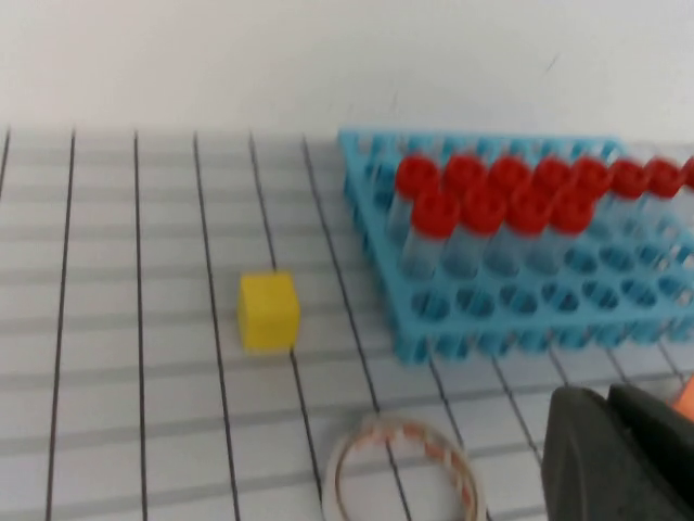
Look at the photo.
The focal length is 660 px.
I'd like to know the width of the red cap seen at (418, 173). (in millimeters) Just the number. 29
